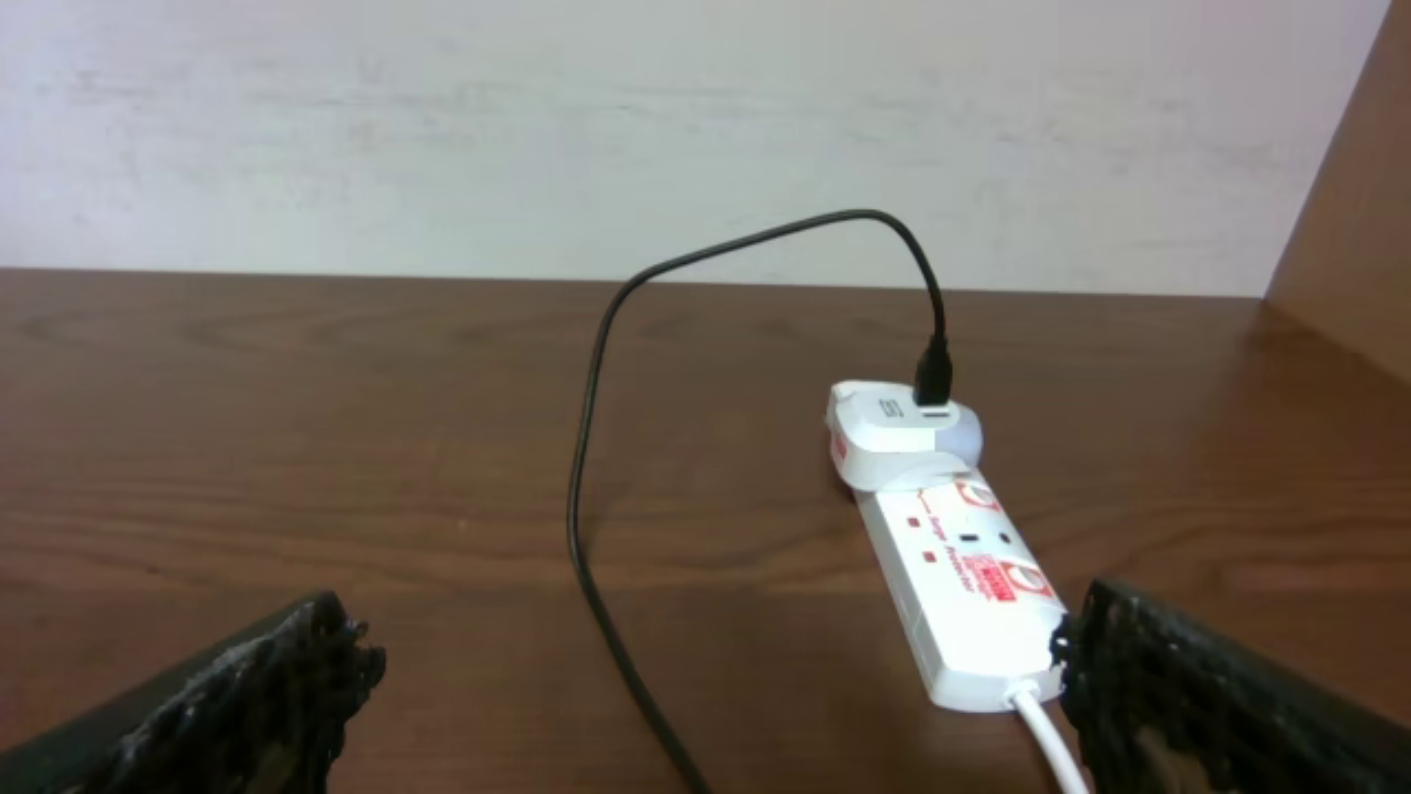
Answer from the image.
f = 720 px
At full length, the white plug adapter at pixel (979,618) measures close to 15.1 centimetres.
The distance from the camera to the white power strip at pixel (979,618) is 28.1 centimetres.
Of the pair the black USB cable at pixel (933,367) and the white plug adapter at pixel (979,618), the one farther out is the black USB cable.
